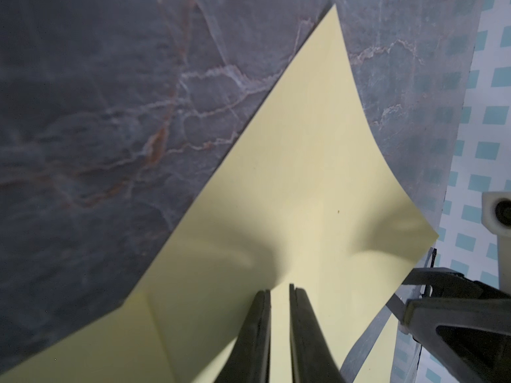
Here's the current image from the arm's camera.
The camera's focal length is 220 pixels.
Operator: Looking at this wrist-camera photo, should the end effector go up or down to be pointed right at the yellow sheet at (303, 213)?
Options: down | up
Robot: up
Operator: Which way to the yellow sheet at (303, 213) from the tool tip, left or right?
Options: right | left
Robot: right
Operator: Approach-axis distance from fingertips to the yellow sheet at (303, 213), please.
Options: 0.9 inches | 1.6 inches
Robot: 0.9 inches
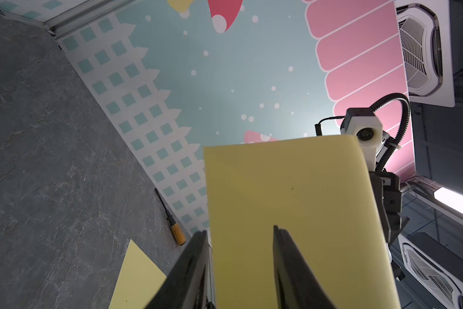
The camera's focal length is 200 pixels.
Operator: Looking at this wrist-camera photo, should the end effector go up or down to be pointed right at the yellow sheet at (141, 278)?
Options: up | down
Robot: down
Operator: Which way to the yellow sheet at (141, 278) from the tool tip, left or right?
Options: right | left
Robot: left
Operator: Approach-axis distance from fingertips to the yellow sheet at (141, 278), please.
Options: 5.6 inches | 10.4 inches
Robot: 5.6 inches
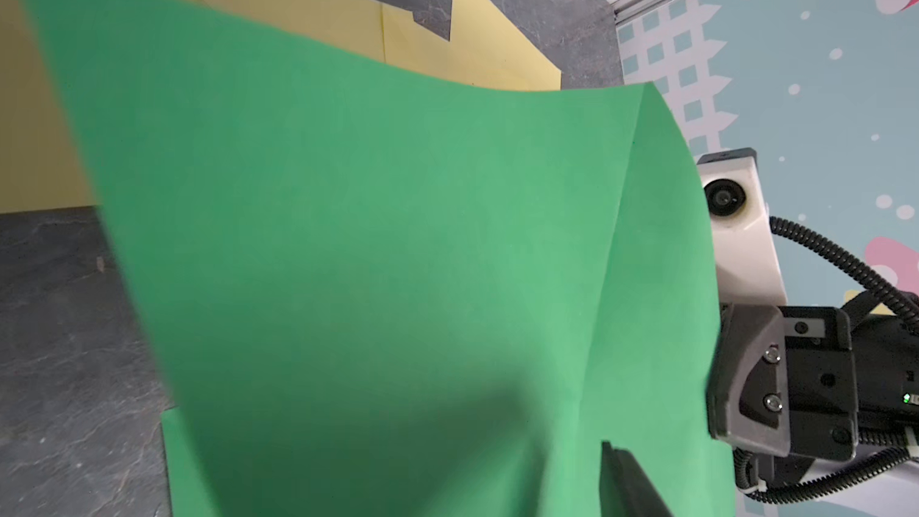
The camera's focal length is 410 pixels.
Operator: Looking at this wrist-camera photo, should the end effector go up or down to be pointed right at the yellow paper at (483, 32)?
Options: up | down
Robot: up
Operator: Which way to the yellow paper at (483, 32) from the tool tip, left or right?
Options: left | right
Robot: left
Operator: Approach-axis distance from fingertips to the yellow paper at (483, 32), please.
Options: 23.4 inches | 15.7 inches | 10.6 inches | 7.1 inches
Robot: 15.7 inches
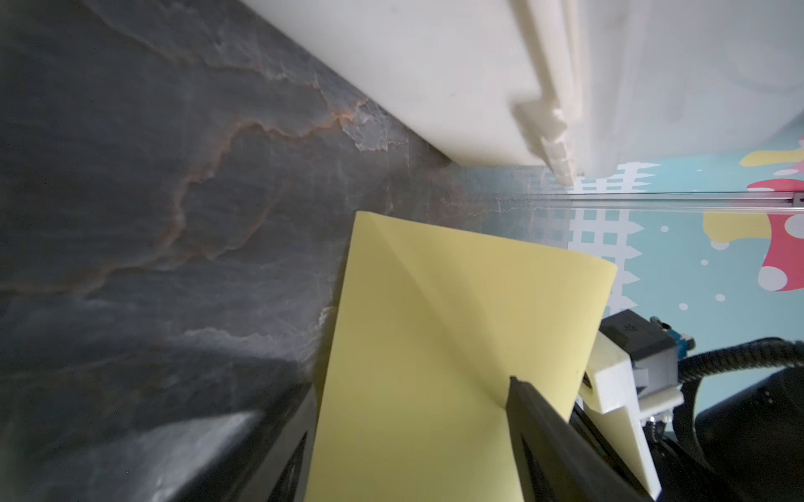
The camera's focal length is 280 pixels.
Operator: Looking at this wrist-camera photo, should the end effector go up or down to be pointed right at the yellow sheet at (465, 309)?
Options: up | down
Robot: up
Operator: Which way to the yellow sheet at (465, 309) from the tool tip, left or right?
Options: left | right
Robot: right
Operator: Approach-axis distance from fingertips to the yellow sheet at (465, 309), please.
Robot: 0.6 inches
